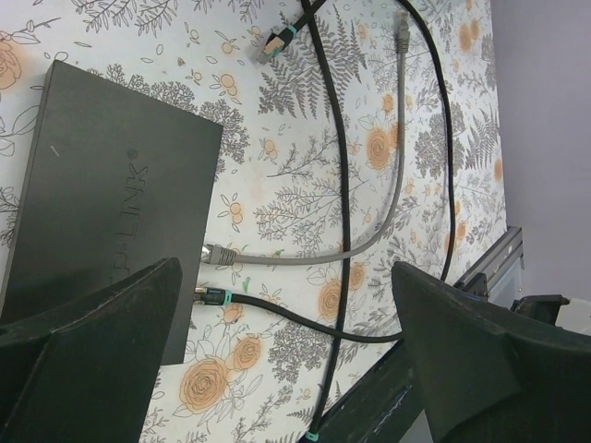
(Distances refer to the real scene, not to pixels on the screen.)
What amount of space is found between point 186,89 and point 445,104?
1.223 ft

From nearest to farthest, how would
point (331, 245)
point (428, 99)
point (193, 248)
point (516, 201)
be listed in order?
point (193, 248), point (331, 245), point (428, 99), point (516, 201)

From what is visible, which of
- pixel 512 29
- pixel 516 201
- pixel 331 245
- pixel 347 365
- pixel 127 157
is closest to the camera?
pixel 127 157

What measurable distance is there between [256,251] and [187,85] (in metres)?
0.14

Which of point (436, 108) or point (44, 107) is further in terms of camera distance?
point (436, 108)

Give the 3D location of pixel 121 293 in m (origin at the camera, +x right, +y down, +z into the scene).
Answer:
(-0.047, 0.019, 0.102)

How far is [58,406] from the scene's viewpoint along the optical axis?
0.238ft

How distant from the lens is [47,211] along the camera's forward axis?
178 mm

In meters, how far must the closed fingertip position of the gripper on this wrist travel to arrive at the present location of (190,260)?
0.10

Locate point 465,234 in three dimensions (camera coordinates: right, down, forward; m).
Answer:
(0.278, 0.016, 0.563)

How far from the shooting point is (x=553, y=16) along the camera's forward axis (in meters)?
0.57

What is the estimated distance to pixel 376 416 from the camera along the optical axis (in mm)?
425

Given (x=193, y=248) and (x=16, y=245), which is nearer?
(x=16, y=245)

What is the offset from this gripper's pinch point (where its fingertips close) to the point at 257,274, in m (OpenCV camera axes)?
(-0.024, 0.023, 0.149)

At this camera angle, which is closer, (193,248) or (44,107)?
(44,107)

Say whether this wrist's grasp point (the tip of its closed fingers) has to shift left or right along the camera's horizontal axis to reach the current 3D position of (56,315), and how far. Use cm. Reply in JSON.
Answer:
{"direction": "left", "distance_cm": 5.4}

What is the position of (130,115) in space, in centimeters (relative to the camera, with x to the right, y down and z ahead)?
(-8.8, -6.1, 20.2)

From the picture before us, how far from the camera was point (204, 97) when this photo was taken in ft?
0.85

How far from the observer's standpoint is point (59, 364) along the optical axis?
7.2cm

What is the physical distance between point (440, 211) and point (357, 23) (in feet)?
0.89

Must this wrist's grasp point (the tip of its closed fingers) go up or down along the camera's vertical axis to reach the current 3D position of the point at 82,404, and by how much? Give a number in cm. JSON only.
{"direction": "down", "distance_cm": 2.2}

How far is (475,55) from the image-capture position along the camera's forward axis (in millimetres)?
552

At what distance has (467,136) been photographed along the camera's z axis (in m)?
0.55

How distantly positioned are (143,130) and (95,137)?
0.03 metres

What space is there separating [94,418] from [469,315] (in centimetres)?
9.4

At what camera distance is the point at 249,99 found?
28.4cm

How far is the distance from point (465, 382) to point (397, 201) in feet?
1.10
